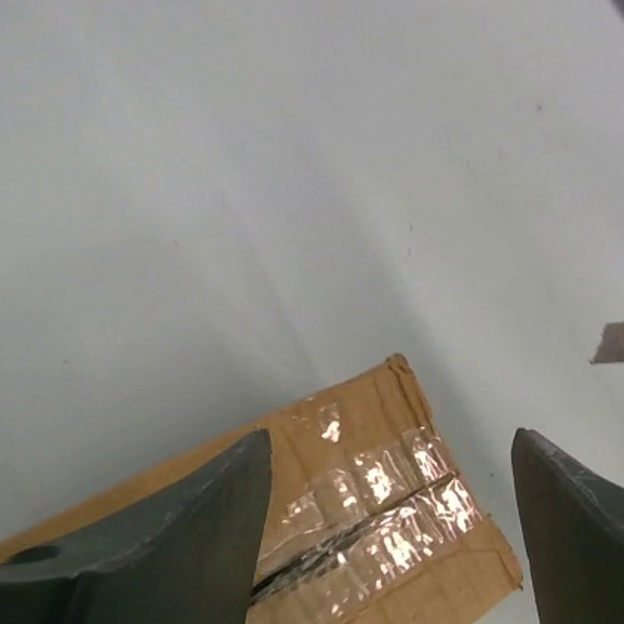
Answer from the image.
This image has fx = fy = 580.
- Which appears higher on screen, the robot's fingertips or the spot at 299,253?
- The spot at 299,253.
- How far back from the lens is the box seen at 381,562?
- 9.2 inches.
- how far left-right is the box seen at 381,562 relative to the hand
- Left: 0.2 inches.
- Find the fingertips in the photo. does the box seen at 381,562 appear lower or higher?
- Lower.
